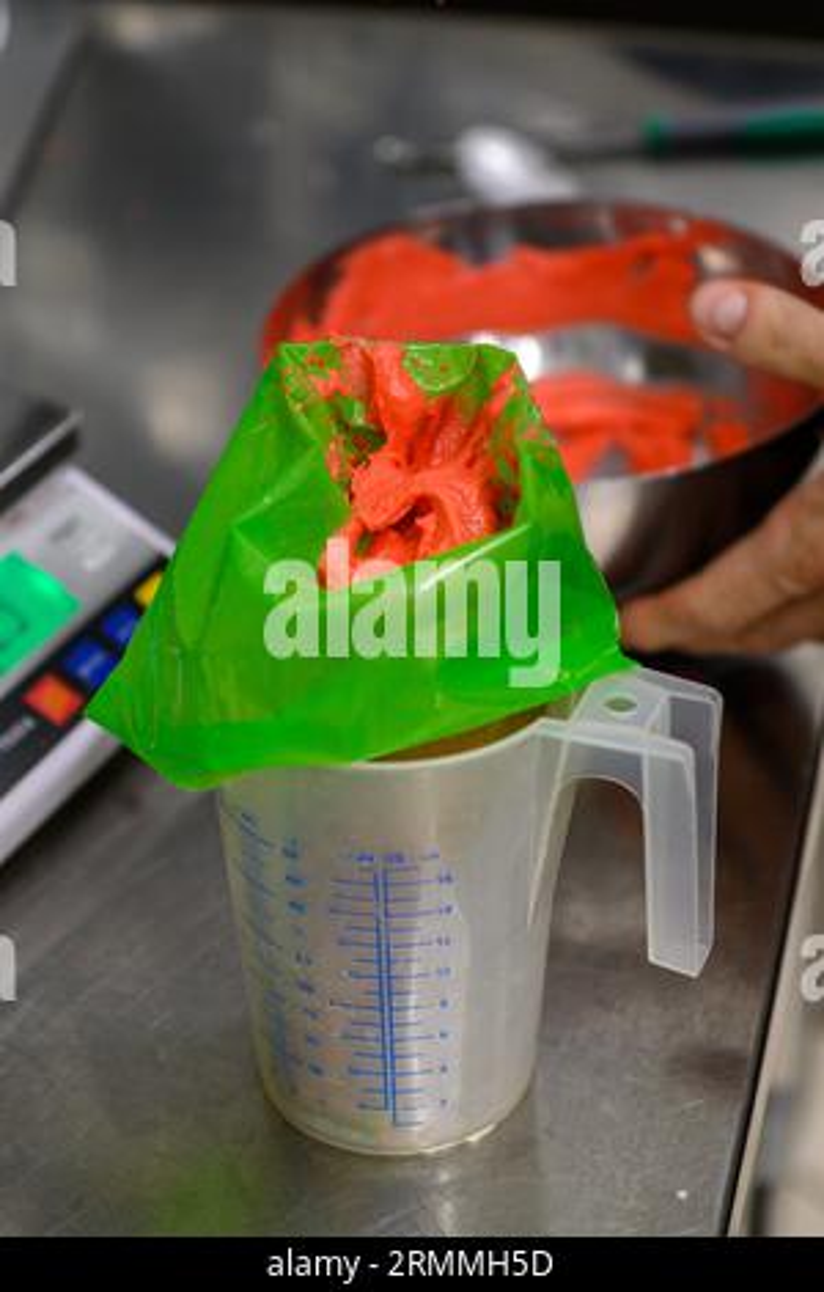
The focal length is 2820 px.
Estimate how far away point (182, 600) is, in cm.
88.9
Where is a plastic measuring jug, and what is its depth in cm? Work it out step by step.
Pixel: (451, 908)
Endpoints: (259, 1056), (715, 699)
Size in the image = sqrt((715 - 259)^2 + (1056 - 699)^2) = 579 px
Real size: about 19.4 cm
Depth = focal length * real size / size in the image = 2820 * 19.4 / 579 = 94.5 cm
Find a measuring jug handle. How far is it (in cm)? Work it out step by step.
Pixel: (666, 790)
Endpoints: (630, 674), (699, 971)
Size in the image = sqrt((699 - 630)^2 + (971 - 674)^2) = 305 px
Real size: about 10.1 cm
Depth = focal length * real size / size in the image = 2820 * 10.1 / 305 = 93.4 cm
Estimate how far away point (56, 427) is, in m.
1.18
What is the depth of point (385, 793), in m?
0.90
